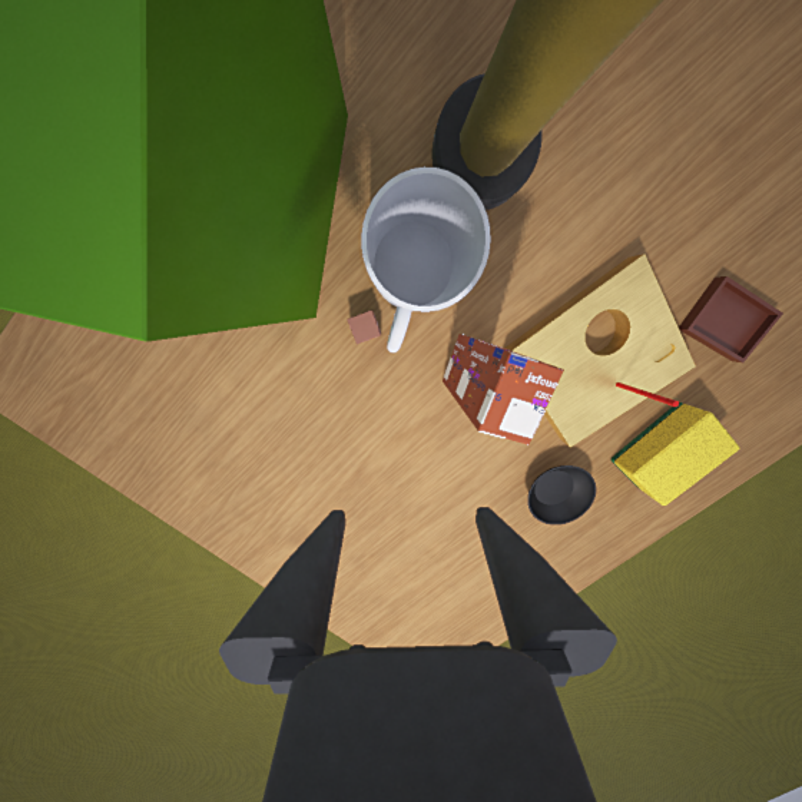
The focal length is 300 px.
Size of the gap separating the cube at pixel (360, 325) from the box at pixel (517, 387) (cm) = 7.7 cm
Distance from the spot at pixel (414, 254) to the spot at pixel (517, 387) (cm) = 17.3 cm
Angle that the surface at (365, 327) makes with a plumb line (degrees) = 90 deg
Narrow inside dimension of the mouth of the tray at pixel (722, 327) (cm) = 4.9 cm
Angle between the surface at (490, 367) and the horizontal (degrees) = 90 deg
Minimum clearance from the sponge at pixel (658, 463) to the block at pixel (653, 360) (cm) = 4.3 cm
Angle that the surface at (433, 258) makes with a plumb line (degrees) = 90 deg
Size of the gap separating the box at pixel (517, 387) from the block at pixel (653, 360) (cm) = 1.3 cm
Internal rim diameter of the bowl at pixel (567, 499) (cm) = 7.7 cm
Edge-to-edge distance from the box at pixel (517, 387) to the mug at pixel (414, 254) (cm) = 3.9 cm
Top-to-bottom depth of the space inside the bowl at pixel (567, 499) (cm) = 1.7 cm
